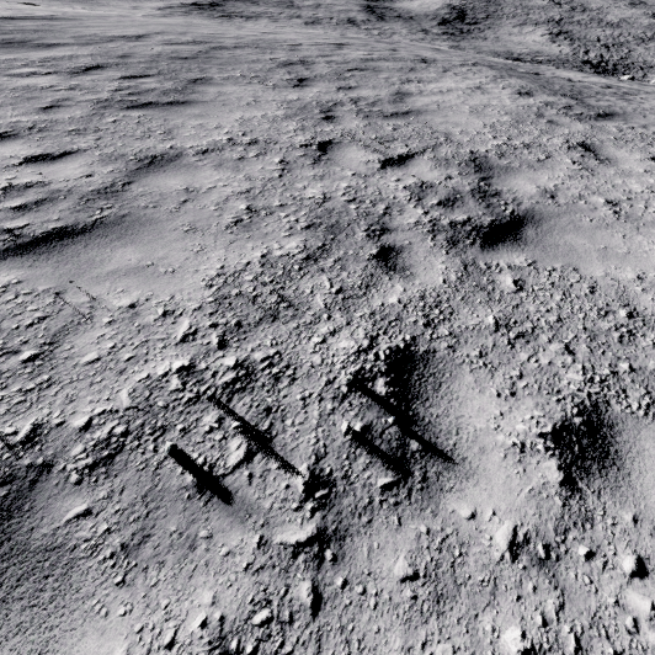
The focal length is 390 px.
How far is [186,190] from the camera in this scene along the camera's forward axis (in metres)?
4.18

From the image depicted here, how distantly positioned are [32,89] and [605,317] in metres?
8.69

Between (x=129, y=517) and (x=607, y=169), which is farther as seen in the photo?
(x=607, y=169)

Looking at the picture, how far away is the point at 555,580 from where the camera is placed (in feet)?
5.39

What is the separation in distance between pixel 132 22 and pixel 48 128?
39.3 feet

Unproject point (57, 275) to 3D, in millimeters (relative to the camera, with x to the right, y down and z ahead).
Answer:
(-2005, -400, 3057)

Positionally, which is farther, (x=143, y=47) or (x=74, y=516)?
(x=143, y=47)

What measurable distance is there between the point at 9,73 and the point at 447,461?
9.81 metres

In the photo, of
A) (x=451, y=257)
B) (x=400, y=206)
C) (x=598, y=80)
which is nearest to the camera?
(x=451, y=257)

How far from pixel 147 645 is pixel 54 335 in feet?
6.19

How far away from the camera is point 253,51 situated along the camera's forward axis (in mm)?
10669

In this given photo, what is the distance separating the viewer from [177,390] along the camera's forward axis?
2.33 meters

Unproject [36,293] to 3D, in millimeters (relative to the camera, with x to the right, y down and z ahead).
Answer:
(-2036, -247, 2896)

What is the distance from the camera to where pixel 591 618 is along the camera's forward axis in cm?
155

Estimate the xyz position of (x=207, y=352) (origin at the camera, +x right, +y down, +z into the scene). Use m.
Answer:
(-0.75, 0.15, 2.54)

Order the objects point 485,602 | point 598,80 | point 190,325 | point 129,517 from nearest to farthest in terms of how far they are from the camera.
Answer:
point 485,602 → point 129,517 → point 190,325 → point 598,80

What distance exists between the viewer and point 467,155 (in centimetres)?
539

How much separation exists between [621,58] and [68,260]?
82.3m

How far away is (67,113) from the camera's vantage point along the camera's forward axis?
576 centimetres

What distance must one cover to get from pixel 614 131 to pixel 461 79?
15.0ft

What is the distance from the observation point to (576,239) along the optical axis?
3.73m

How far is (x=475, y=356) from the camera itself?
2.56m

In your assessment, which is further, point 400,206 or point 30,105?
point 30,105
